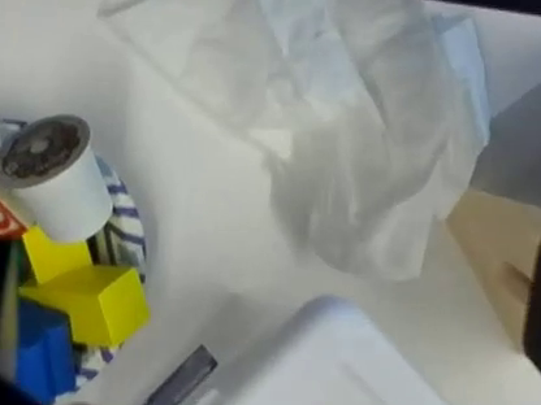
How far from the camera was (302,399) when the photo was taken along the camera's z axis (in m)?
0.442

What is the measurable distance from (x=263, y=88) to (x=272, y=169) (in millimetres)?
54

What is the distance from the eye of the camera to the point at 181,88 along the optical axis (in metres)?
0.518

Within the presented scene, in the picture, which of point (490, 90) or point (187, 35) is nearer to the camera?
point (187, 35)

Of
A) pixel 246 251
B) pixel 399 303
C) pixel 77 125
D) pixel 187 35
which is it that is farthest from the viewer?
pixel 399 303

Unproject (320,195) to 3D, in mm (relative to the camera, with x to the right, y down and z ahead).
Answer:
(26, -4, 549)

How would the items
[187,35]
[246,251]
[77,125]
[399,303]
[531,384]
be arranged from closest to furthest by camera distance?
[77,125] → [187,35] → [246,251] → [399,303] → [531,384]

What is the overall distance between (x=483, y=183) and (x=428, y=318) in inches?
4.04

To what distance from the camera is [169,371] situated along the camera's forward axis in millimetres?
546

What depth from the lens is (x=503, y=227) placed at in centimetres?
54.2

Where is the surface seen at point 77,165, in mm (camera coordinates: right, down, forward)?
(-89, -17, 435)

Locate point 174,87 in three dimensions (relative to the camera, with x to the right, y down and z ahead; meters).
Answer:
(-0.052, -0.063, 0.517)

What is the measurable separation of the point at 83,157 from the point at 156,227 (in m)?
0.099

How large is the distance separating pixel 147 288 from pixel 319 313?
5.02 inches

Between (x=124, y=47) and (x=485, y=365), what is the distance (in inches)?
11.92

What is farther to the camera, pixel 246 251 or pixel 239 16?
pixel 246 251

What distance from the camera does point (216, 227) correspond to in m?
0.542

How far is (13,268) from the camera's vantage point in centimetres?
14.3

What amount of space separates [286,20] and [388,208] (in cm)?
11.7

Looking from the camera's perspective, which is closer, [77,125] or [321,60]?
[77,125]

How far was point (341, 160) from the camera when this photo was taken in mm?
538

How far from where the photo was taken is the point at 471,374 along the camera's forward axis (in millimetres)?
624

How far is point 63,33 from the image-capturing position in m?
0.486
